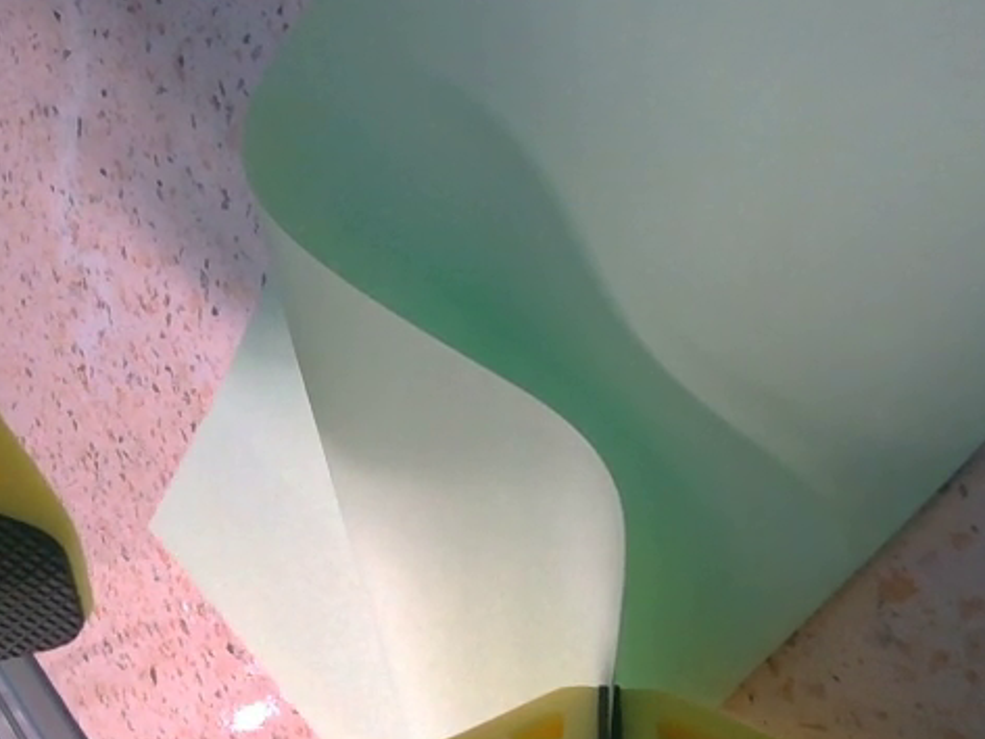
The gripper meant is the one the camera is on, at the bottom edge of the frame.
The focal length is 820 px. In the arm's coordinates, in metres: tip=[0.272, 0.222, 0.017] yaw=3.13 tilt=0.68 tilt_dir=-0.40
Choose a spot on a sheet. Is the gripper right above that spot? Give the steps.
Sheet: at (806, 188)
Where the gripper would land: (657, 696)
Error right in the picture ≈ 0.016 m
Error up in the picture ≈ 0.058 m
Picture right, in the arm's axes = (cos(yaw), sin(yaw)) = (cos(3.13), sin(3.13)) = (-1.000, 0.012)
Picture up, in the arm's axes = (-sin(yaw), cos(yaw)) = (-0.012, -1.000)
Move = error right × picture right + error up × picture up = 0.016 × (-1.000, 0.012) + 0.058 × (-0.012, -1.000) = (-0.017, -0.058) m
Target = tip + move = (0.272, 0.222) + (-0.017, -0.058) = (0.255, 0.164) m
Distance to move = √((-0.017)² + (-0.058)²) = 0.060 m
Lined up (within 0.02 m)? 0.060 ≥ 0.02, so no
